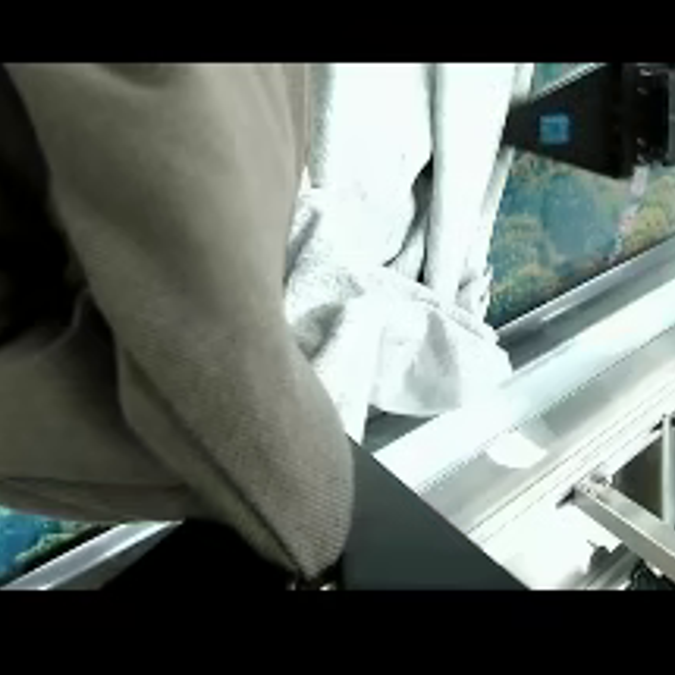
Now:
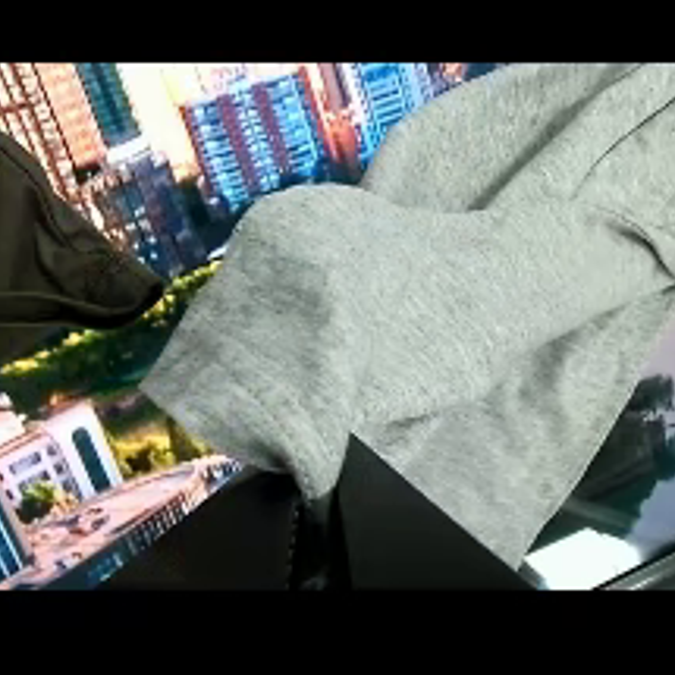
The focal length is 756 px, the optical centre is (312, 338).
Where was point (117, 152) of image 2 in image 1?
out of view
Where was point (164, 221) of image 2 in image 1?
out of view
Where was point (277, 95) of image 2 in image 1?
out of view
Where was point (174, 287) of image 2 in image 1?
out of view
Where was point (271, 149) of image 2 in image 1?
out of view
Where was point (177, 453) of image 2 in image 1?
out of view
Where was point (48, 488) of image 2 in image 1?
out of view
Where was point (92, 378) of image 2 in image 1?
out of view
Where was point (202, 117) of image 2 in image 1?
out of view
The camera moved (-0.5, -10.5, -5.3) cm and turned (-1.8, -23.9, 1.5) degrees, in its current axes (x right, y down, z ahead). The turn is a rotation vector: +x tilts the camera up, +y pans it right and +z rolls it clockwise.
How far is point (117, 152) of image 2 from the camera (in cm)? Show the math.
Same point in image 1: out of view, so can't triangulate
Estimated depth ≈ 30.7 cm
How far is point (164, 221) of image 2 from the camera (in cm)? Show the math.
Same point in image 1: out of view, so can't triangulate
Estimated depth ≈ 31.8 cm
